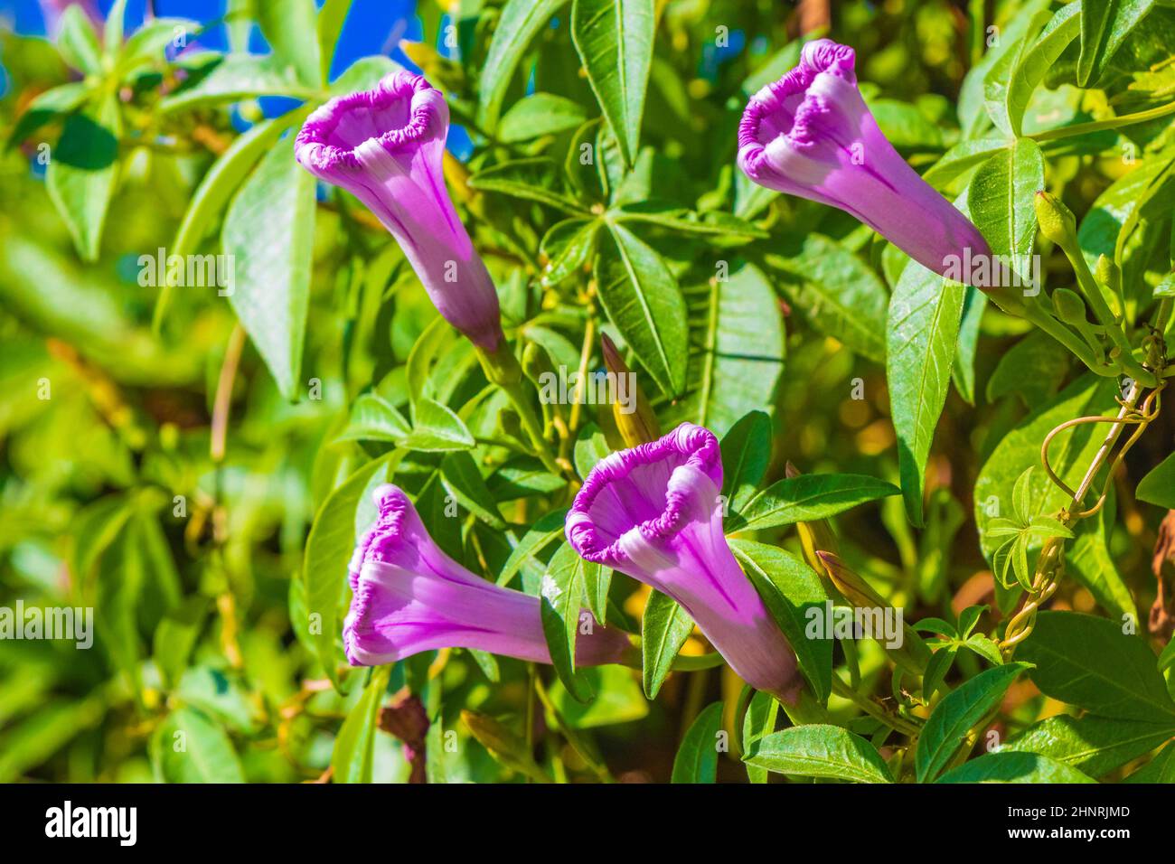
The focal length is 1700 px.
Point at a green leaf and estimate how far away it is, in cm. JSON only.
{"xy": [919, 370], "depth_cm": 31.1}
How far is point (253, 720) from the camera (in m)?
0.454
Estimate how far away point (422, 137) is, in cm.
32.0
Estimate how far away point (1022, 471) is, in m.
0.343
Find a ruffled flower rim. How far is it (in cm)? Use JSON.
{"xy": [673, 492], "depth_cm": 28.8}
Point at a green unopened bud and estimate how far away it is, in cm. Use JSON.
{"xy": [634, 403], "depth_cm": 32.6}
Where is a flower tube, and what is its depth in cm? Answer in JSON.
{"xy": [442, 602], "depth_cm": 32.0}
